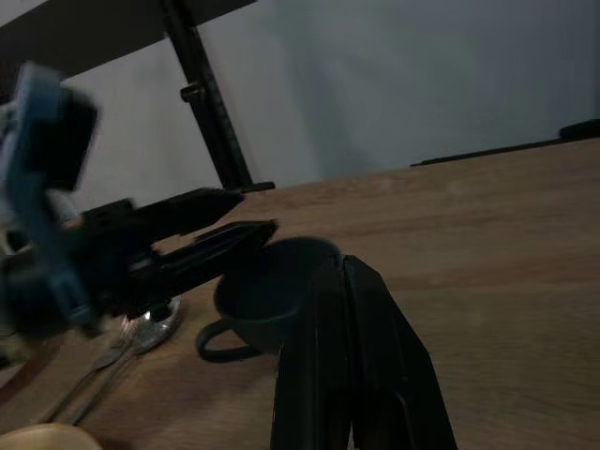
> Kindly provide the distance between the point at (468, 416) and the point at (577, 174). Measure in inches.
11.1
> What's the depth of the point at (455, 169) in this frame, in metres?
0.451
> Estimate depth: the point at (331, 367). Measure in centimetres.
6.5
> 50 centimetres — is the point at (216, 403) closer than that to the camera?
yes
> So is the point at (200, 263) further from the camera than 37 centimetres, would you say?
no
